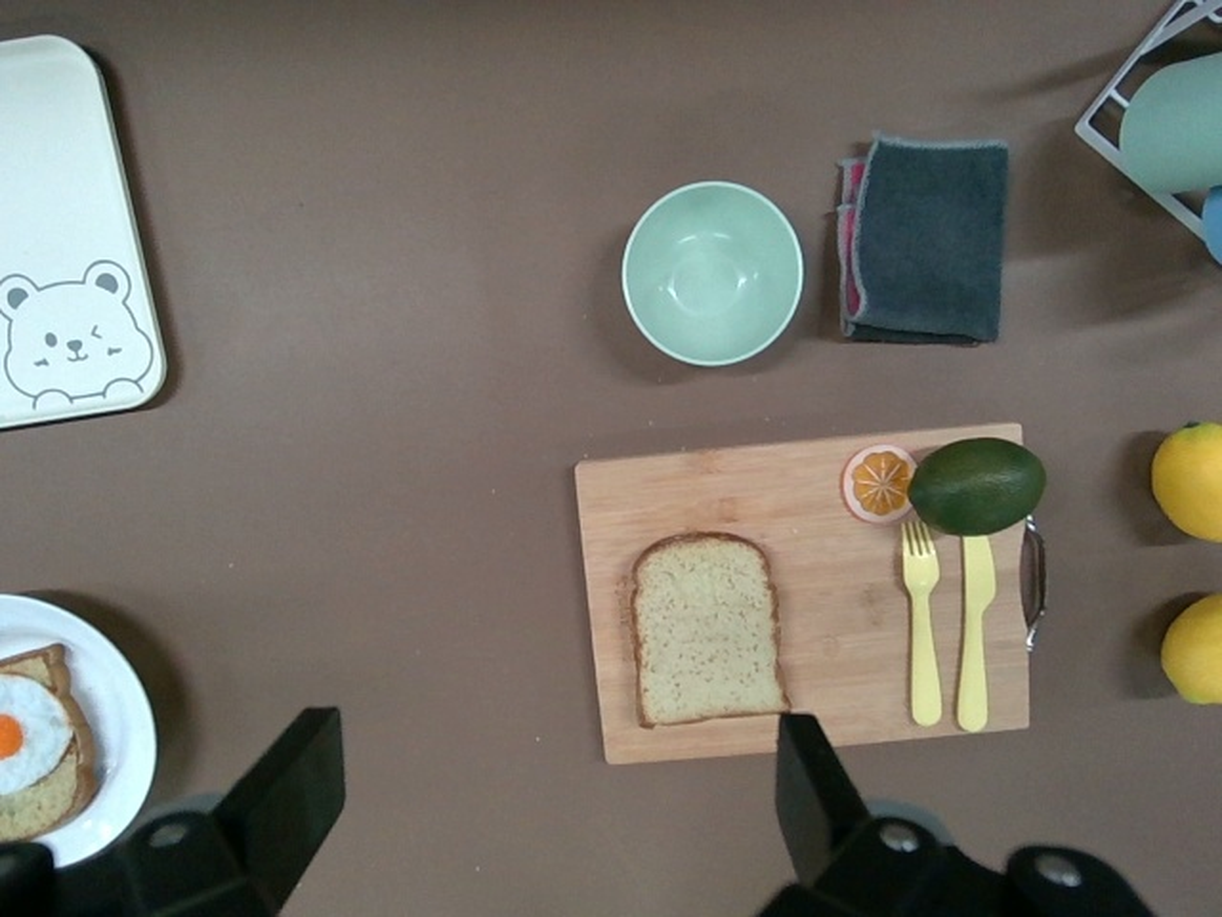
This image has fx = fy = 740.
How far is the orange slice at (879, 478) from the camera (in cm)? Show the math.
Actual size ≈ 5.6 cm
Endpoints: (879, 446), (879, 522)
Size in pixels = 522 − 446 = 76 px
Distance = focal length × actual size / size in pixels = 740 × 5.6 / 76 = 54.5 cm
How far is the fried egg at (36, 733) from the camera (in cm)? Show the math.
Actual size ≈ 7.7 cm
Endpoints: (36, 681), (36, 782)
Size in pixels = 782 − 681 = 101 px
Distance = focal length × actual size / size in pixels = 740 × 7.7 / 101 = 56.4 cm
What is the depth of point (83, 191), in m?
0.543
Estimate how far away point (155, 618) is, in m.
0.585
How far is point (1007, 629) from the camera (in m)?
0.553
